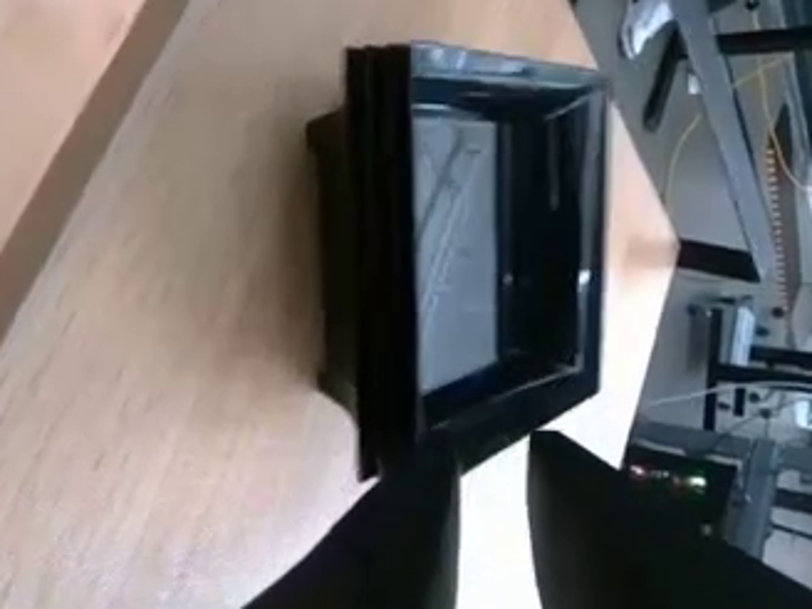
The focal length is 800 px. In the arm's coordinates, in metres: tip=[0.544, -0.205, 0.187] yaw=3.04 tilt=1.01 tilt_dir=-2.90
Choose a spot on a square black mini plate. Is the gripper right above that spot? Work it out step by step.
Square black mini plate: pixel (456, 149)
Where the gripper would land: (318, 428)
Offset right in the picture ≈ 0.018 m
Offset up in the picture ≈ 0.044 m
Picture right, in the arm's axes = (cos(yaw), sin(yaw)) = (cos(3.04), sin(3.04)) = (-0.995, 0.101)
Picture up, in the arm's axes = (-sin(yaw), cos(yaw)) = (-0.101, -0.995)
Move = offset right × picture right + offset up × picture up = 0.018 × (-0.995, 0.101) + 0.044 × (-0.101, -0.995) = (-0.022, -0.042) m
New position = tip + move = (0.544, -0.205) + (-0.022, -0.042) = (0.522, -0.247) m
Length of the move = √((-0.022)² + (-0.042)²) = 0.047 m
Lined up (within 0.02 m)? 0.047 ≥ 0.02, so no
